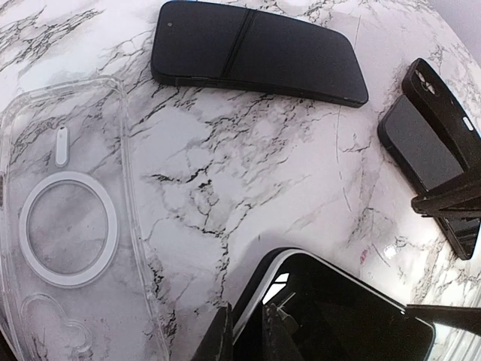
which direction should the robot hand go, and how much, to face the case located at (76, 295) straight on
Left 0.080 m; up 0.002 m
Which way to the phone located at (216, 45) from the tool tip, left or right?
Left
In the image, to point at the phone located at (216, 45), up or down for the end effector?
Up
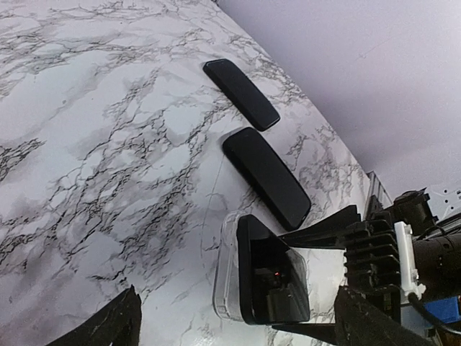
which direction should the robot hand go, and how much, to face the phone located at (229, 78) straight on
Left 0.012 m; up 0.078 m
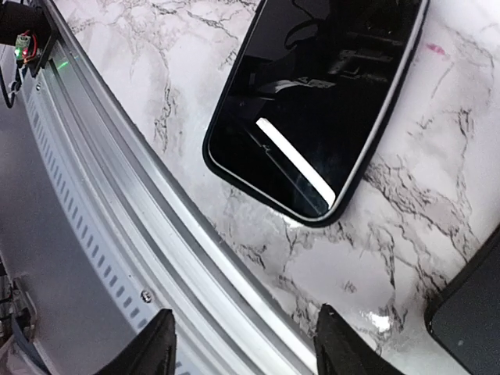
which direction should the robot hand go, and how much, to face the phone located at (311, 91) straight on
Right 0.027 m; up 0.077 m
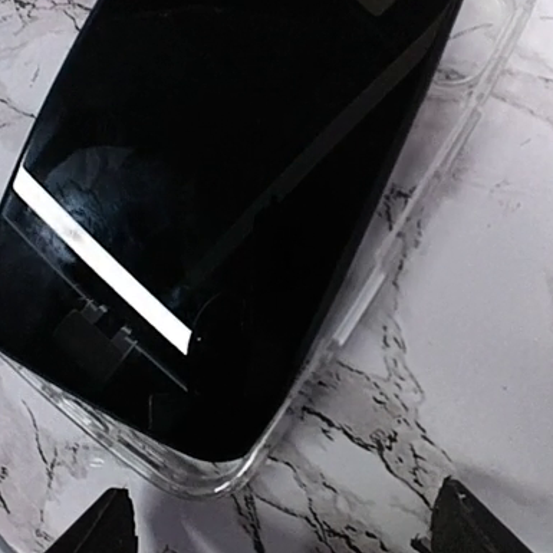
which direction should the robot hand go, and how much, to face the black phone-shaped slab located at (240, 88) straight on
Left 0.008 m; up 0.079 m
